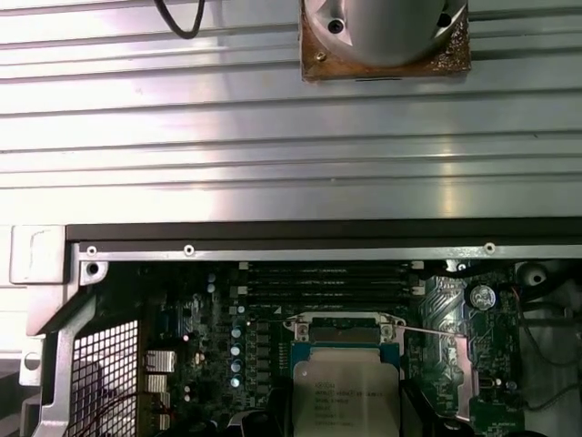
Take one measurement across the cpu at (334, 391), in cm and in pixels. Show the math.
Actual size ≈ 4.3 cm
Edge pixels: (293, 391), (399, 391)
Apparent size = 399 - 293 = 106 px
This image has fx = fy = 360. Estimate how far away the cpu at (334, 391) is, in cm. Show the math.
Depth = focal length * actual size / apparent size = 360 * 4.3 / 106 = 14.6 cm
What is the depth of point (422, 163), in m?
0.336
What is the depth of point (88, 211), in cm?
34.4
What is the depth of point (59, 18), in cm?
36.3
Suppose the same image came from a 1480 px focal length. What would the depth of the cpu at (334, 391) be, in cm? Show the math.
Depth = focal length * actual size / apparent size = 1480 * 4.3 / 106 = 60.0 cm
